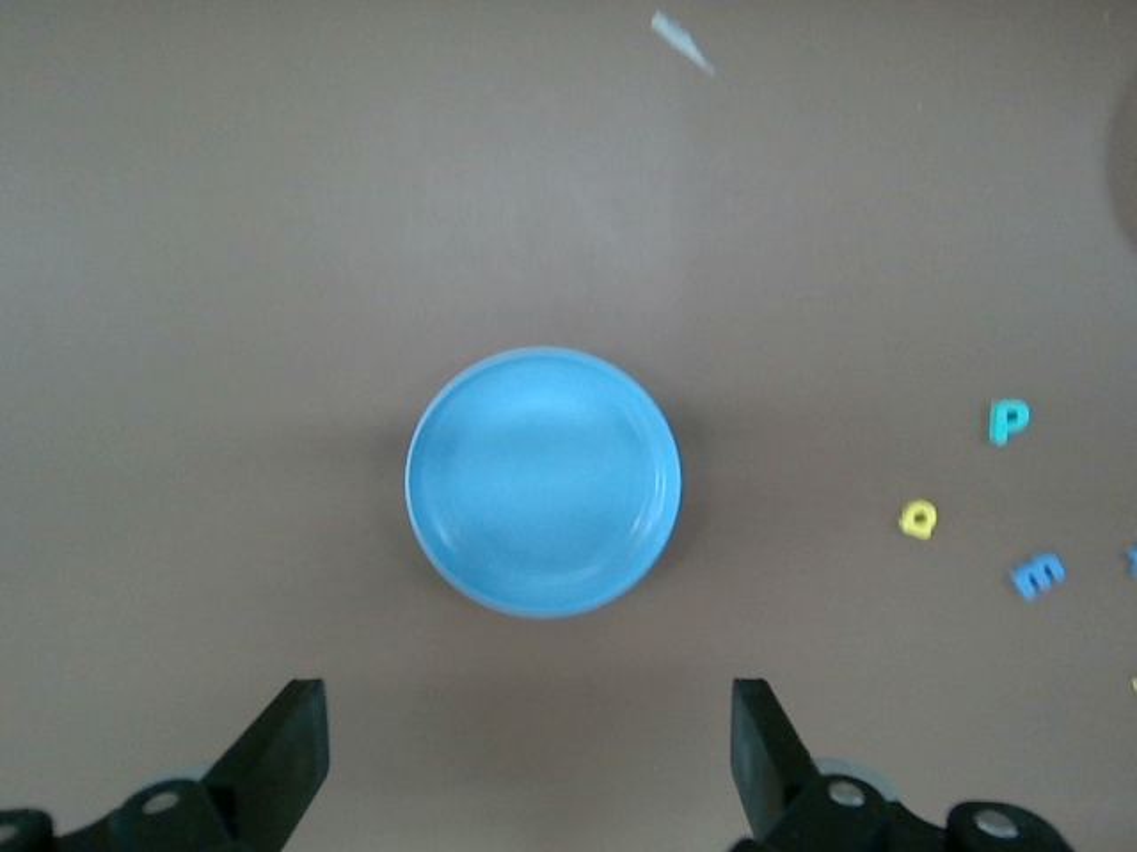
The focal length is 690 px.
1. Determine the physical width of the blue plate @ column 542, row 460. Answer in m. Roughly is fine.
about 0.20 m
2. depth from camera for the blue plate @ column 542, row 460
Answer in m. Roughly is fine.
about 0.51 m
